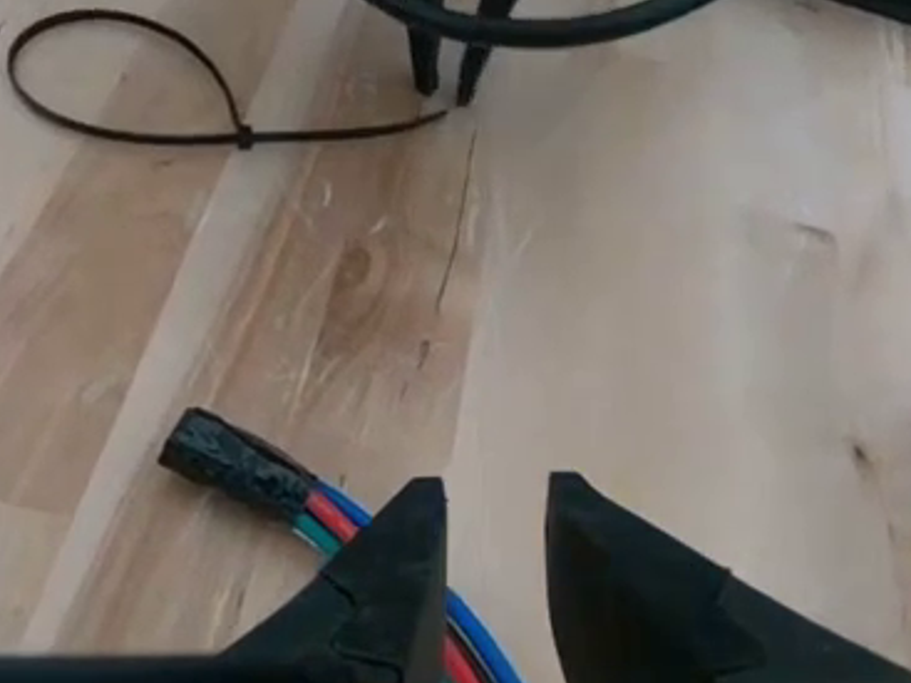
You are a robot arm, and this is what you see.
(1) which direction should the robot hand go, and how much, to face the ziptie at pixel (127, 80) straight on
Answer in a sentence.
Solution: The end effector points straight at the ziptie at pixel (127, 80) after shifting 10.9cm left and 5.0cm up.
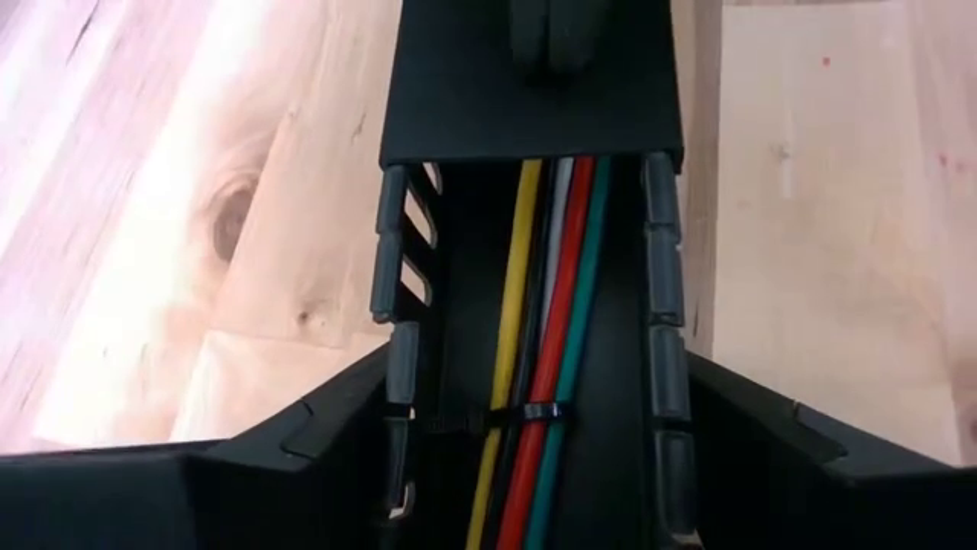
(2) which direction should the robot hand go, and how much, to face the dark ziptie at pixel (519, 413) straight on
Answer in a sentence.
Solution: The end effector points straight at the dark ziptie at pixel (519, 413) after shifting 0.4cm left and 0.5cm down.
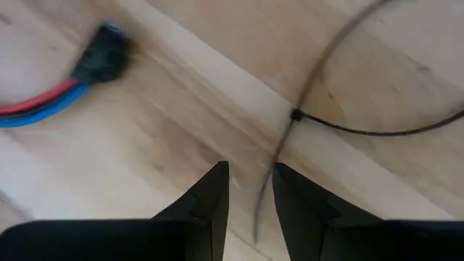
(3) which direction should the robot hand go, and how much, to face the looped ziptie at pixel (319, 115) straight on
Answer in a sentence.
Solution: The end effector points straight at the looped ziptie at pixel (319, 115) after shifting 3.0cm right and 2.5cm up.
